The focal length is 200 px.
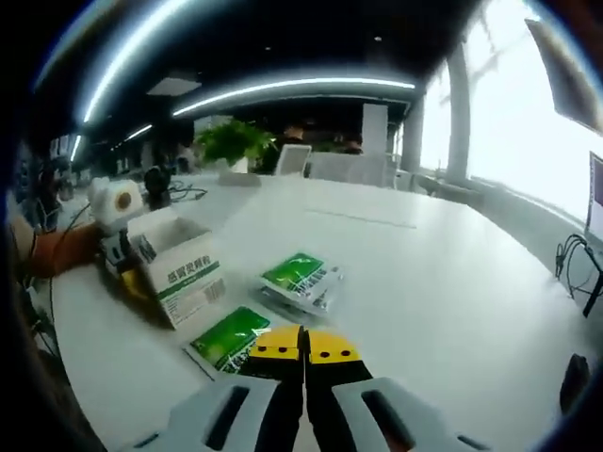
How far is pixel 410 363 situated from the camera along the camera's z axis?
0.126 metres

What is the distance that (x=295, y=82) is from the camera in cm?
310.1

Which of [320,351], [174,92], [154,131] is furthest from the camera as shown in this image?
[154,131]

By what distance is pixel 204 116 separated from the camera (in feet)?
12.681

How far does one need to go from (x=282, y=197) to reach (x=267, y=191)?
4.25 inches

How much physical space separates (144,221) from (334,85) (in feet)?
13.986

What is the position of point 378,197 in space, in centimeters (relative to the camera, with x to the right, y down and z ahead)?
(26.1, -13.8, 74.1)

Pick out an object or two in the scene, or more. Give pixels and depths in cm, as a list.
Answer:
- white table [433, 282]: 23.4 cm

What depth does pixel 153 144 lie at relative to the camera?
323.4 centimetres

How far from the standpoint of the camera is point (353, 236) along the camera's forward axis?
1.217 feet

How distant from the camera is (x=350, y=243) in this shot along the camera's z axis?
0.346 m

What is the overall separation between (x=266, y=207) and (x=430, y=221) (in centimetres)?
46.5

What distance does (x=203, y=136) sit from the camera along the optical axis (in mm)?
734

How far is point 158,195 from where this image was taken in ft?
1.519

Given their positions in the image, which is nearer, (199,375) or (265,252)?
(199,375)

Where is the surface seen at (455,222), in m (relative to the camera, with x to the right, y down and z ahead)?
(0.461, -0.032, 0.517)

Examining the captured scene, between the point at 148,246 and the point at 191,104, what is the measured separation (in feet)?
16.534

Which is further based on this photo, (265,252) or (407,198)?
(407,198)
